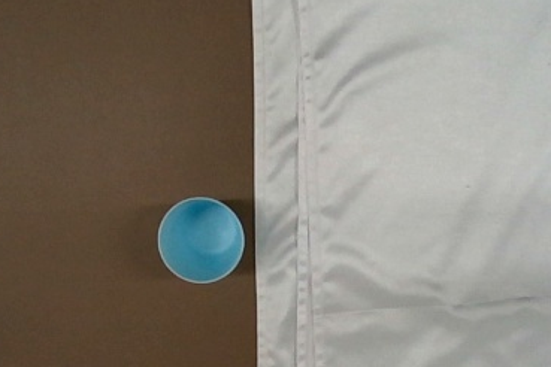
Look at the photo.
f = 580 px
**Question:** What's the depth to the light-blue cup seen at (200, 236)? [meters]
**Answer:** 0.595 meters from the camera.

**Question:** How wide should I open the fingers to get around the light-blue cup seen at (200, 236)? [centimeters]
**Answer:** 8.5 centimeters wide.

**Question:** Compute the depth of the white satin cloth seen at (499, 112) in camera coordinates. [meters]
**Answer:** 0.573 meters from the camera.

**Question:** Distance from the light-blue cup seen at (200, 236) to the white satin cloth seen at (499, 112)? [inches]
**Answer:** Around 12.8 inches, point to point.

